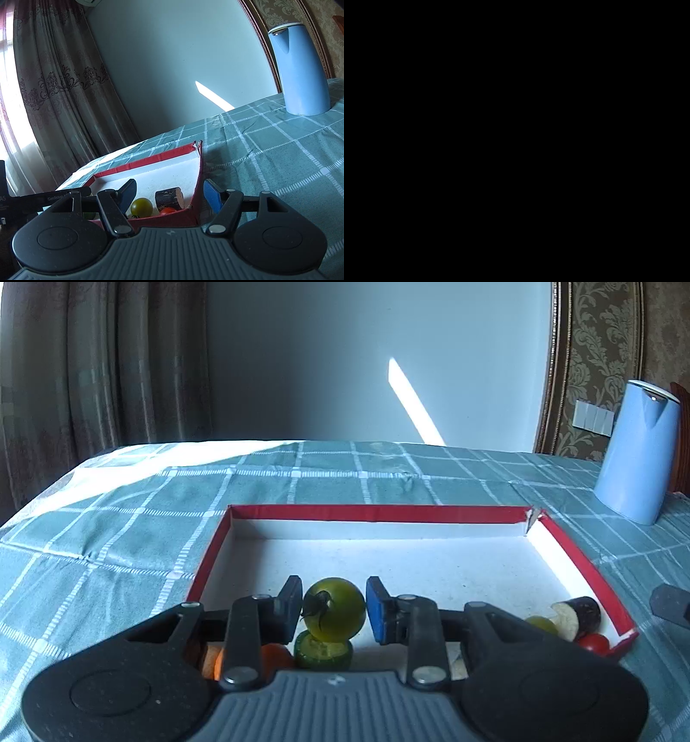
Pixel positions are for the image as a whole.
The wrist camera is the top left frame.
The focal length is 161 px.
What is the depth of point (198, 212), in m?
0.184
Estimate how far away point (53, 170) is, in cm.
79.6
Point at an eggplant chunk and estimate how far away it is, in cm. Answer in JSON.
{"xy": [170, 199], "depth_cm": 20.1}
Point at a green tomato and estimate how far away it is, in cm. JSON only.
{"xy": [142, 206], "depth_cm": 21.4}
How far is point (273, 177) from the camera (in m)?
0.184
